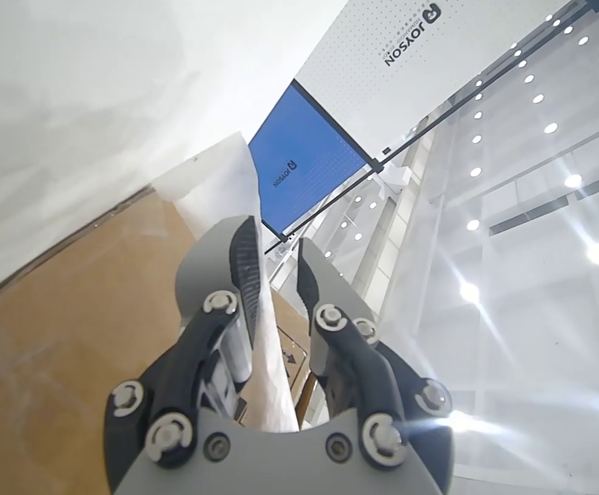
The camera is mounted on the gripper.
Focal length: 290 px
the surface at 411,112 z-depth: 204cm
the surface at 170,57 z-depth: 10cm
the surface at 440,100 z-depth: 192cm
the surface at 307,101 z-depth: 227cm
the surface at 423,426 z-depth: 7cm
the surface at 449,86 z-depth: 185cm
